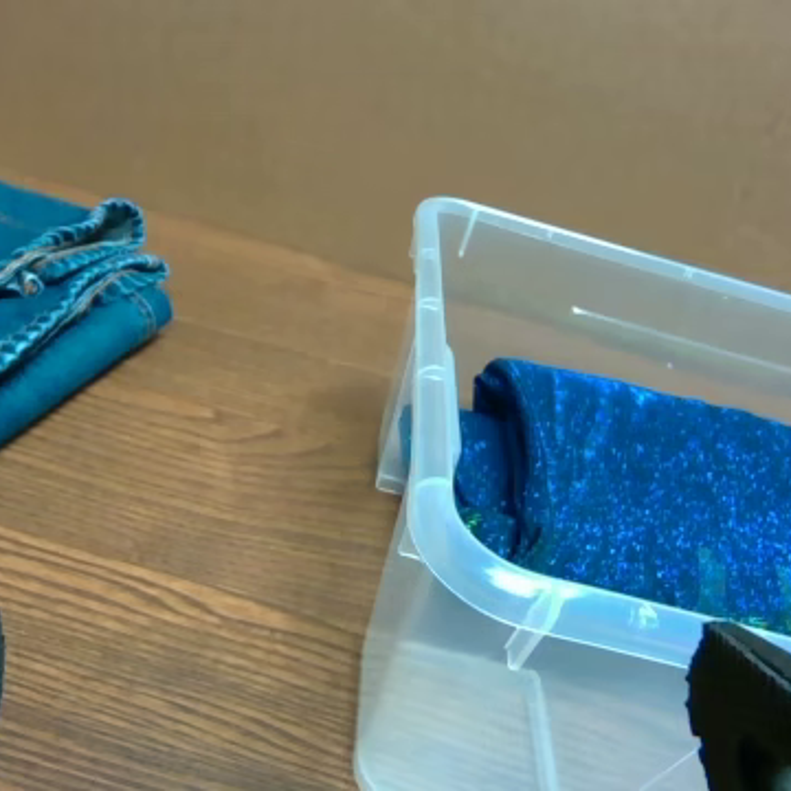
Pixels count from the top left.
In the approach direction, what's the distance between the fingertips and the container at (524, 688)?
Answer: 6cm.
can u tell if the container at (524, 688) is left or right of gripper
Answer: Right.
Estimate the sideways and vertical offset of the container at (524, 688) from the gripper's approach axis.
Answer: 5cm right, then 8cm down.
